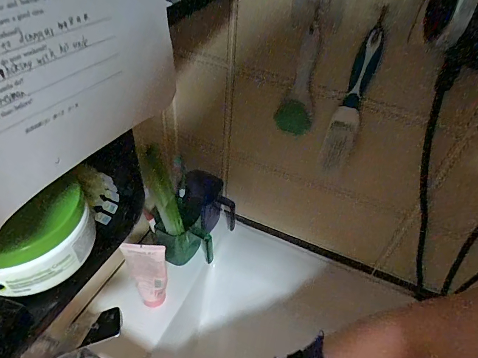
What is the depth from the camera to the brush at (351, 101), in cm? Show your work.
Edge pixels: (377, 25), (328, 173)
True span across the view ≈ 18.8 cm
Span in the image = sqrt((377 - 328)^2 + (173 - 25)^2) = 156 px
Focal length ≈ 330 px
Distance from the camera = focal length * true span / span in the image = 330 * 18.8 / 156 = 39.8 cm
